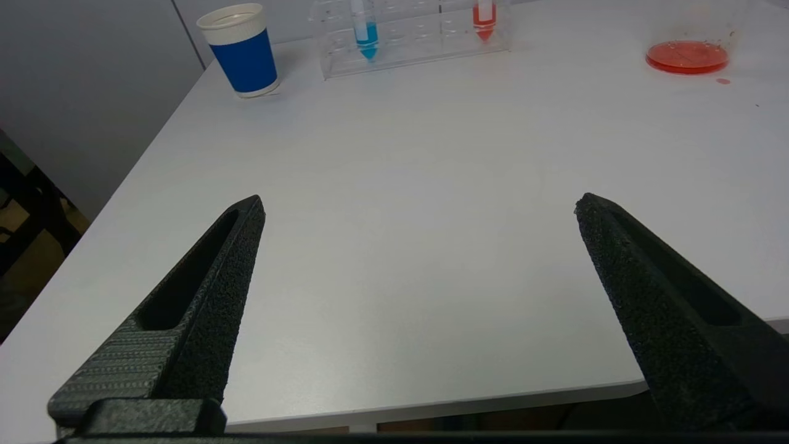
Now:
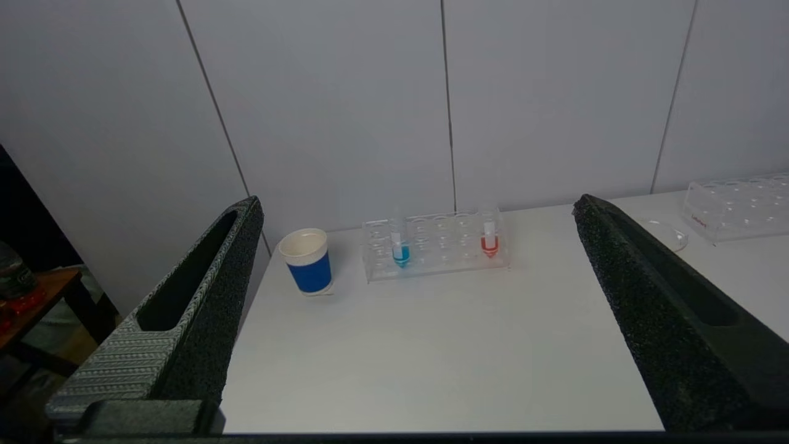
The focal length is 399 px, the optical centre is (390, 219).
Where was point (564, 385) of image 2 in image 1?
[589, 145]
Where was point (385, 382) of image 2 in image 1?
[342, 163]
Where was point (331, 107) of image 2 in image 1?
out of view
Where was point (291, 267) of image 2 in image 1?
[215, 50]
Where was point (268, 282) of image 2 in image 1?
[199, 92]
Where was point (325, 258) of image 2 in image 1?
[264, 37]
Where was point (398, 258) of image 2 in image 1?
[362, 40]
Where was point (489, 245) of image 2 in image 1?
[484, 17]
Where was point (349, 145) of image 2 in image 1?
out of view
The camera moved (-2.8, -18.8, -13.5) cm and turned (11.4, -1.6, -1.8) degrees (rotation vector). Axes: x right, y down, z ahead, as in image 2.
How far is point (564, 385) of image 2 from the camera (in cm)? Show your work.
Match in image 1: (589, 145)
Lens distortion: small
Without the rotation = (589, 145) rotated by (-11.4, 1.6, 1.8) degrees = (601, 231)
Shift in y = 231 − 385 = -154 px
Pixels from centre = 231 − 219 = 12 px
Depth = (focal length × move down − pixels from centre × move ahead) / shift = (399 × (-18.8) − 12 × (-13.5)) / (-154) = (-7501.2 − (-162)) / (-154) = -7339.2 / (-154) = 47.7 cm
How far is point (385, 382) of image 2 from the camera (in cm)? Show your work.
Match in image 1: (342, 163)
Lens distortion: small
Without the rotation = (342, 163) rotated by (-11.4, 1.6, 1.8) degrees = (354, 242)
Shift in y = 242 − 382 = -140 px
Pixels from centre = 242 − 219 = 23 px
Depth = (focal length × move down − pixels from centre × move ahead) / shift = (399 × (-18.8) − 23 × (-13.5)) / (-140) = (-7501.2 − (-310.5)) / (-140) = -7190.7 / (-140) = 51.4 cm
